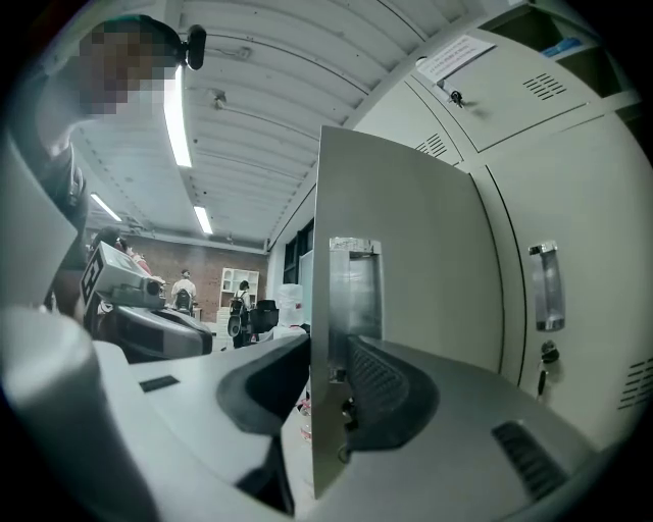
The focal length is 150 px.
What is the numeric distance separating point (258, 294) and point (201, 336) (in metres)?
4.79

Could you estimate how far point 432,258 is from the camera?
0.13m

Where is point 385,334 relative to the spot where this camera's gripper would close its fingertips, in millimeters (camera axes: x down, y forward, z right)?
(7, 10, 53)

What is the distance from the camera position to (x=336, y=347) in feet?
0.35

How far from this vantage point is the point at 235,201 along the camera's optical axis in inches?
103.51

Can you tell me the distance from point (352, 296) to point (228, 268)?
5.01 meters

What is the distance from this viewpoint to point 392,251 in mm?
124

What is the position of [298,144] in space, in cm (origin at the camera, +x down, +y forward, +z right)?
(-142.8, 158.8, -37.3)

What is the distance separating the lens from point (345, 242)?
0.12m

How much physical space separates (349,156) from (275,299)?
4.01 m

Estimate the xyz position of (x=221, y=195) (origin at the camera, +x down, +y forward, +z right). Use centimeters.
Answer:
(-123.8, 239.6, -198.8)

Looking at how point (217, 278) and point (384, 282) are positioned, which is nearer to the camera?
point (384, 282)

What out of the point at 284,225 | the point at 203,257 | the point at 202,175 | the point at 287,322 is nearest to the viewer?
the point at 287,322

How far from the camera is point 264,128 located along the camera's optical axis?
1.33 metres

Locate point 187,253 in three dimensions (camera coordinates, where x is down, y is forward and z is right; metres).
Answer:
(-0.258, 3.675, -4.266)

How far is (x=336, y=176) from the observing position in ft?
0.43

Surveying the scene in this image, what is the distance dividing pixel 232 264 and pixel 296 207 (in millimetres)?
3014

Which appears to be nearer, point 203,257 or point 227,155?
point 227,155

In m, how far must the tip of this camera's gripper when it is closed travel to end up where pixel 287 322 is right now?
1.62

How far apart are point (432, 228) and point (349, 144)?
0.394 feet

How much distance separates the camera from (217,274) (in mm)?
3963

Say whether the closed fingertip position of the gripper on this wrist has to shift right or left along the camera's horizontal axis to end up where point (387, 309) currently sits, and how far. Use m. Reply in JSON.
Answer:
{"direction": "right", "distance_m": 0.054}

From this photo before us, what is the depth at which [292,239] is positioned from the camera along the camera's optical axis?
12.686 ft

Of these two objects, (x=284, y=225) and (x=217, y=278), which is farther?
(x=217, y=278)

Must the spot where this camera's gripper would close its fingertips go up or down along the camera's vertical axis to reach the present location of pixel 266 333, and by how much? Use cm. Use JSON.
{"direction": "down", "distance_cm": 103.3}

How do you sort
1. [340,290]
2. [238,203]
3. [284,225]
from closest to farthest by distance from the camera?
1. [340,290]
2. [238,203]
3. [284,225]

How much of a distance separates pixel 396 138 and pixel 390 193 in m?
0.36
